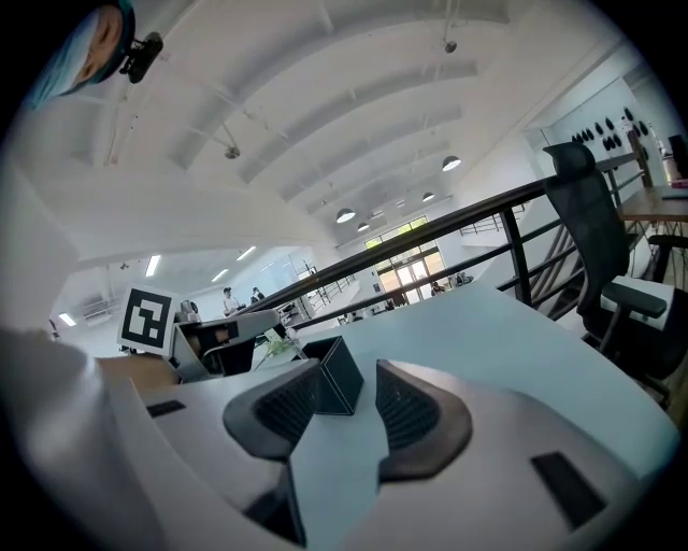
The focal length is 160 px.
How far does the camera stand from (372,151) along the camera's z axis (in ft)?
12.220

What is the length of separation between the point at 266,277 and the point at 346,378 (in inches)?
254.98

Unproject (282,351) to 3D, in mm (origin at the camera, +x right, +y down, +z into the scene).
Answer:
(-302, 336, 684)

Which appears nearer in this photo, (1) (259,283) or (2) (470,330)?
(2) (470,330)

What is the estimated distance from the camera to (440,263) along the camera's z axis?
6925 mm

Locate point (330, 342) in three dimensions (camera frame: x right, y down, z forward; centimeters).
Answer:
(-3.4, 13.0, 31.4)

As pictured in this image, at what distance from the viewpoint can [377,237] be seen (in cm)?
721.9

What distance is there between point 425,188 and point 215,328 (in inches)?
294.86

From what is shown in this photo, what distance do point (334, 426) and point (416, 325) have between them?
36.3cm

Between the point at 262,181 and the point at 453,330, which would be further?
the point at 262,181

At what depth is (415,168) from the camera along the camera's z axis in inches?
195.89

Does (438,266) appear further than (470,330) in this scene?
Yes

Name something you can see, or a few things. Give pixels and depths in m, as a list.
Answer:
- pen holder [338, 375]: 0.250 m

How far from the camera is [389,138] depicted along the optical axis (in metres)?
3.500

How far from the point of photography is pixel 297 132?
2576mm

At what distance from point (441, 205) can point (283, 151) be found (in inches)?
253.62

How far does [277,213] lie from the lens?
4289mm

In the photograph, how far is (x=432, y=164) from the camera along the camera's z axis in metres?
4.819
